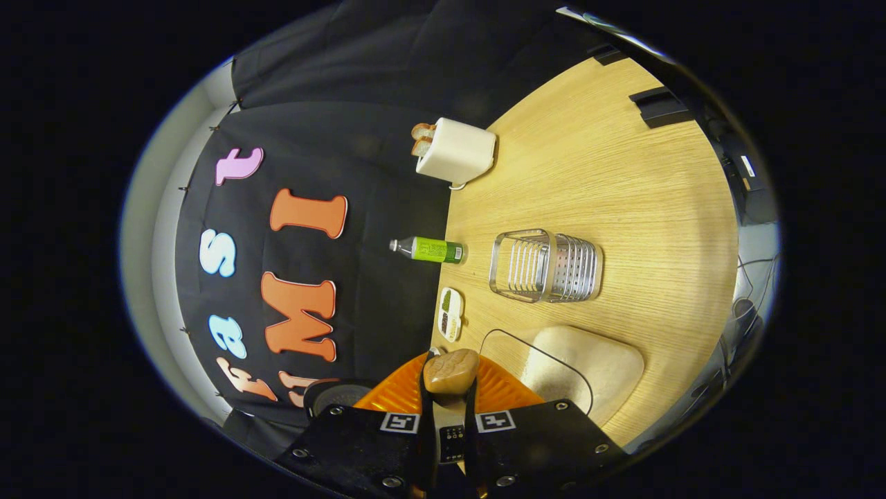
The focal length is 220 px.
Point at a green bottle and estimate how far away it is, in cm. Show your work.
Position in the image: (429, 249)
Opposite edges: (389, 244), (461, 254)
Apparent span = sqrt((461 - 389)^2 + (254 - 244)^2) = 73 px
Real span: about 19.0 cm
Depth = focal length * real span / apparent span = 220 * 19.0 / 73 = 57.3 cm
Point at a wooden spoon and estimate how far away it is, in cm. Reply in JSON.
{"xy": [451, 373], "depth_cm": 9.6}
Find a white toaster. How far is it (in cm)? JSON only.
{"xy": [453, 150], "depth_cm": 42.5}
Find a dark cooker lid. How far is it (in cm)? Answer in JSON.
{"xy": [336, 394], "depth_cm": 35.7}
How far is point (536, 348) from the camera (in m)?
0.285
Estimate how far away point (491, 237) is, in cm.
48.3
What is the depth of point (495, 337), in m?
0.415
